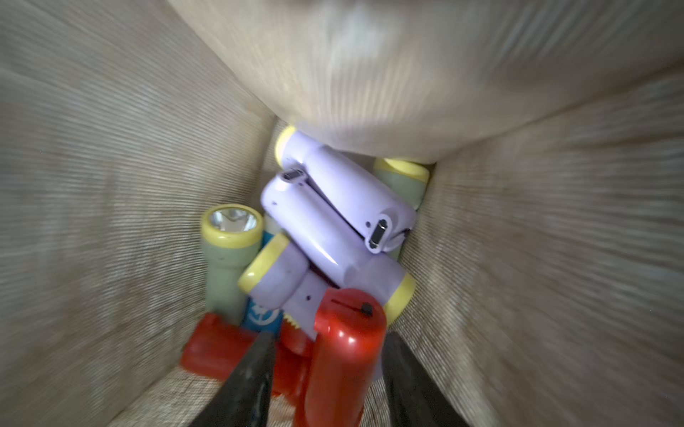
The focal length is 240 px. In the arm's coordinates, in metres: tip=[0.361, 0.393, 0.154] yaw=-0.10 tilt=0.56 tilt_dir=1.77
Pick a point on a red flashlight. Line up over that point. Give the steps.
Red flashlight: at (348, 354)
Going straight down, the gripper lands at: (341, 326)
Error right in the picture ≈ 0.003 m
Error up in the picture ≈ -0.013 m
Picture right, in the arm's axes = (cos(yaw), sin(yaw)) = (cos(-0.10), sin(-0.10)) = (0.995, -0.100)
Picture up, in the arm's axes = (-sin(yaw), cos(yaw)) = (0.100, 0.995)
Move = error right × picture right + error up × picture up = 0.003 × (0.995, -0.100) + (-0.013) × (0.100, 0.995) = (0.002, -0.013) m
Goal = tip + move = (0.361, 0.393) + (0.002, -0.013) = (0.363, 0.380) m
Distance to move = √(0.002² + (-0.013)²) = 0.013 m
Lined up to begin with (within 0.02 m)? 0.013 < 0.02, so yes
